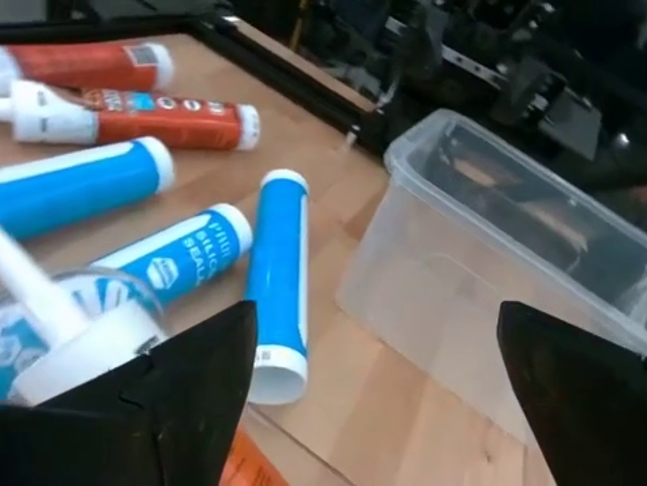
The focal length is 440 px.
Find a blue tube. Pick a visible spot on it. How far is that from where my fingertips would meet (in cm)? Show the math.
Where the fingertips would meet: pixel (378, 323), depth ≈ 11.0 cm
Blue tube: pixel (42, 195), depth ≈ 28.8 cm
Ahead = object depth - fingertip depth = 28.8 - 11.0 = 17.8 cm
Right of the fingertips ≈ -20.7 cm
Down from the fingertips ≈ -5.4 cm
Distance = √(ahead² + right² + down²) = √(17.8² + (-20.7)² + (-5.4)²) = 27.8 cm
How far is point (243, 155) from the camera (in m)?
0.49
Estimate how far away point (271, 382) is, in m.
0.28
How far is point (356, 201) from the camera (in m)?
0.52
